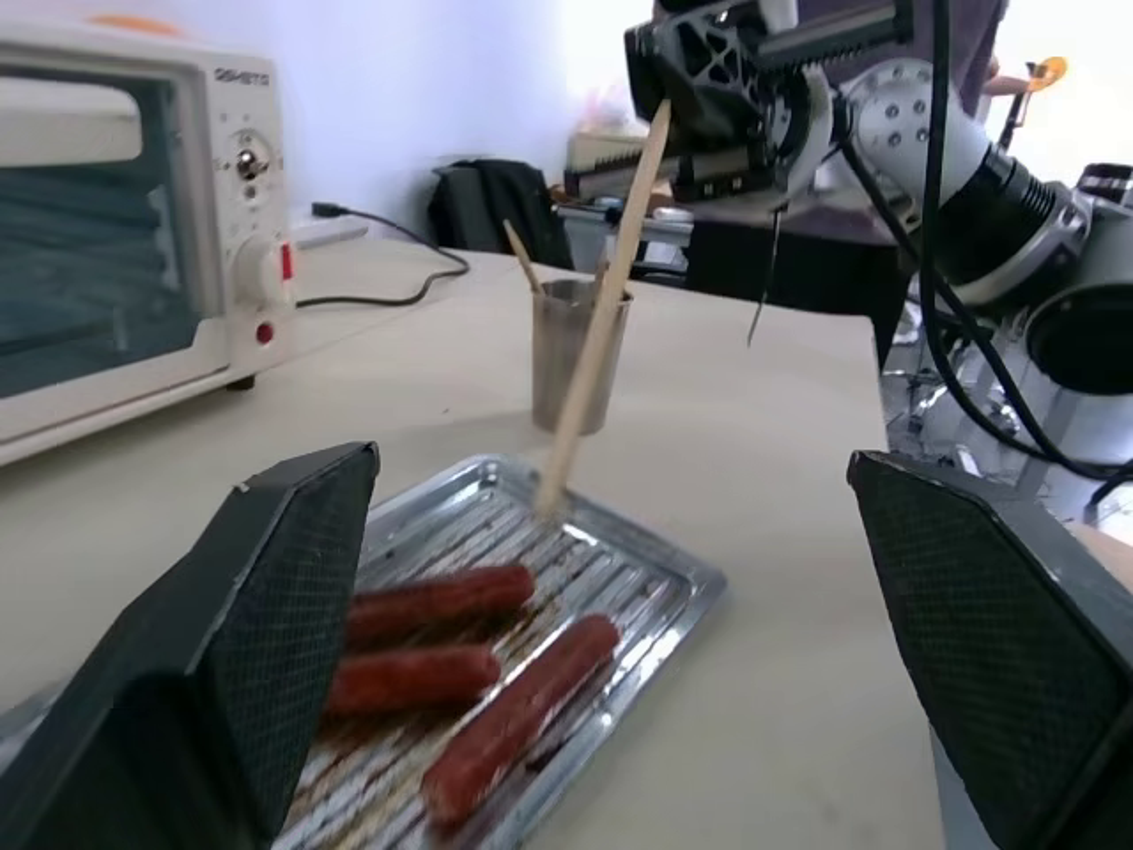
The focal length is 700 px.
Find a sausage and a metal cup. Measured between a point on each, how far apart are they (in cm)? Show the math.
Sausage: pixel (489, 744), depth: about 20.2 cm
Metal cup: pixel (563, 305), depth: about 41.6 cm
Gap in the image plane: about 16.6 cm
Depth gap = 41.6 - 20.2 = 21.4 cm
Distance = sqrt(gap in the image plane^2 + depth gap^2) = sqrt(16.6^2 + 21.4^2) = 27.1 cm
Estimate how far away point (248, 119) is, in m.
0.367
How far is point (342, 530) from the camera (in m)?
0.087
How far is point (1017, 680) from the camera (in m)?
0.066
